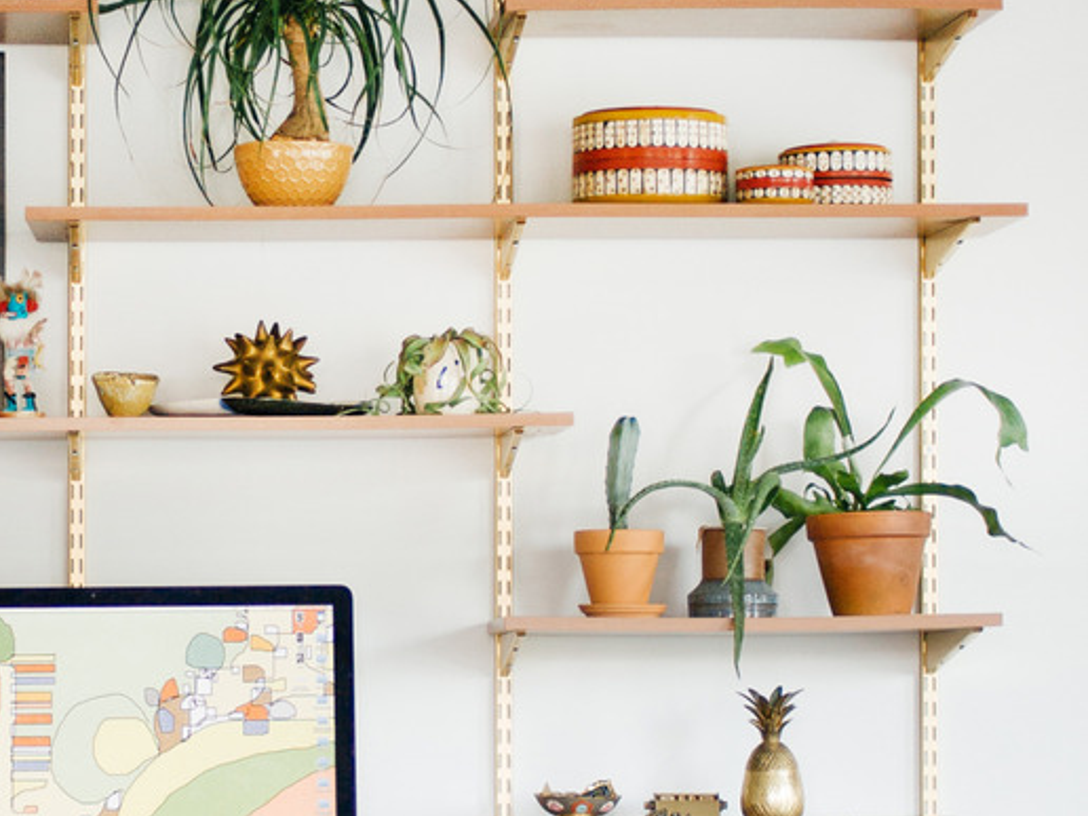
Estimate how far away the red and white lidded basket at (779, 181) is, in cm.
268.2
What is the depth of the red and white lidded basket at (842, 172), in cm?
268.4
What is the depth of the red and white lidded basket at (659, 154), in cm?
267.2
